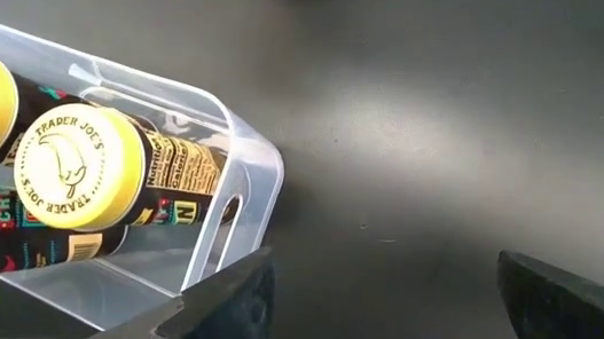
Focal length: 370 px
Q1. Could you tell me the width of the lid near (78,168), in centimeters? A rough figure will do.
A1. 5 cm.

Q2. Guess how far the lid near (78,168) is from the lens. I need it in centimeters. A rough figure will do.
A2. 14 cm.

